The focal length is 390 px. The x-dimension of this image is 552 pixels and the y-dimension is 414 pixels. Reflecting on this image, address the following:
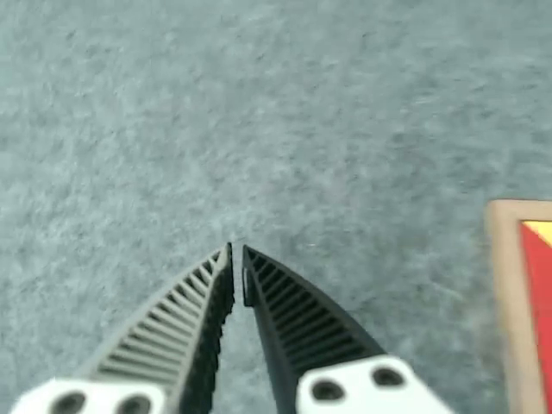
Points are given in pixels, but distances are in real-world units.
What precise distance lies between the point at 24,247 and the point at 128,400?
0.538ft

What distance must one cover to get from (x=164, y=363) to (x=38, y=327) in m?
0.13

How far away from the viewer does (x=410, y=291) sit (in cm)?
17.8

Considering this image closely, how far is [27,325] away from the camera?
0.18m

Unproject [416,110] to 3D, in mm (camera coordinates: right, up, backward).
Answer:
(79, 54, -217)

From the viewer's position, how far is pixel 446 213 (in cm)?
19.3

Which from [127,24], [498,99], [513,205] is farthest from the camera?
[127,24]

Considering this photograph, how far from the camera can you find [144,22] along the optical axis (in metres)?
0.26

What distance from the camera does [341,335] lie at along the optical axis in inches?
3.47

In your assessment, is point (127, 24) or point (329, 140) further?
point (127, 24)

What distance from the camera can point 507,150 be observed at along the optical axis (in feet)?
0.67

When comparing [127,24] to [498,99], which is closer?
[498,99]

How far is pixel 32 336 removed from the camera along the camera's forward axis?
179mm

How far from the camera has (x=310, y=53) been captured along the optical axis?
0.24 meters

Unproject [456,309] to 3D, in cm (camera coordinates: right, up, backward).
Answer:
(8.1, -4.5, -17.4)

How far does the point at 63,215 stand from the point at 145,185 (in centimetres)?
4.4

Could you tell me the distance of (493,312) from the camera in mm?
173

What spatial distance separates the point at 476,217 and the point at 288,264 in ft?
0.31

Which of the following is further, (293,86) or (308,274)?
(293,86)

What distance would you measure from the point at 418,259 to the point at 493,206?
0.155ft

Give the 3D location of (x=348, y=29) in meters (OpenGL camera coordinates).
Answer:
(0.046, 0.111, -0.243)

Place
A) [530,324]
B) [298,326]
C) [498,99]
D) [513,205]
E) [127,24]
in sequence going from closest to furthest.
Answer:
[298,326], [530,324], [513,205], [498,99], [127,24]

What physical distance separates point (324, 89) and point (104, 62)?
0.14 metres
